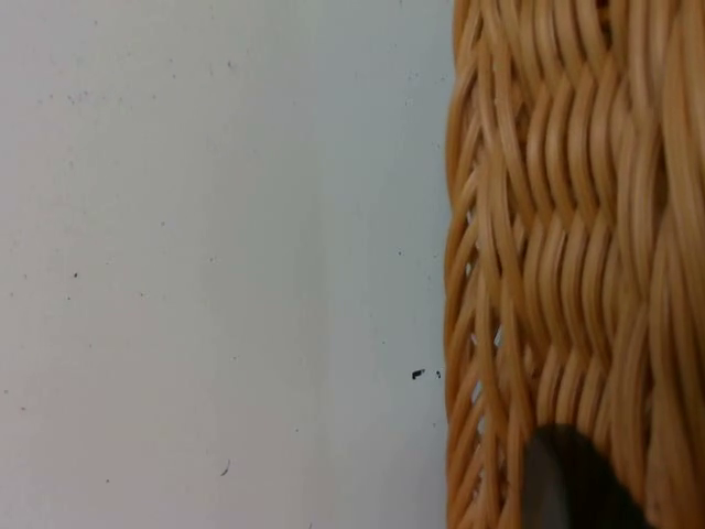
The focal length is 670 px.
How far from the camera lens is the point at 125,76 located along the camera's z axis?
22.0 cm

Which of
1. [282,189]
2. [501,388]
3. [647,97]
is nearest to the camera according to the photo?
[647,97]

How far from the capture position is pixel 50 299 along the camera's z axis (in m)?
0.208

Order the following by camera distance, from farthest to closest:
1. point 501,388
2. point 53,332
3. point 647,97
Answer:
point 53,332, point 501,388, point 647,97

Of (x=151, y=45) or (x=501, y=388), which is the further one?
(x=151, y=45)

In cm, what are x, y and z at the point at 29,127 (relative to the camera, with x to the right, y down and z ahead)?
(-9.8, -4.5, 20.4)

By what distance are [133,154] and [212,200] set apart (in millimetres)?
30

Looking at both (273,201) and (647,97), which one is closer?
(647,97)

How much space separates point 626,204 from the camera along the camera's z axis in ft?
0.327

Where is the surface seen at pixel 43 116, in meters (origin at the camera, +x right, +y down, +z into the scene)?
(-0.095, -0.049, 0.206)

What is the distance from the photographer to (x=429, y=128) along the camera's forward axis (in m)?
0.295

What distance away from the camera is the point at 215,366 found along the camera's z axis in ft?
0.790

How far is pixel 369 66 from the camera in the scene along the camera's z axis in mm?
278

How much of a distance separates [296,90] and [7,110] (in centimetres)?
10.1

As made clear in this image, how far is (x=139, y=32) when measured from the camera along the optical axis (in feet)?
0.731

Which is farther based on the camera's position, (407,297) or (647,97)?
(407,297)

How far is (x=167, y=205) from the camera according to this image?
0.752 feet

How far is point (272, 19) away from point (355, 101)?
1.78 inches

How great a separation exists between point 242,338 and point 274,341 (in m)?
0.013

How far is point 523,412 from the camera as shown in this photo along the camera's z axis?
12.1 centimetres

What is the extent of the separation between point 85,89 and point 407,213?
0.134 metres

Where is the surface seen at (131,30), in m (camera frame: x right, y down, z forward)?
(-0.073, -0.080, 0.221)

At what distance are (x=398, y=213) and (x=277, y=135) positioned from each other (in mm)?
63
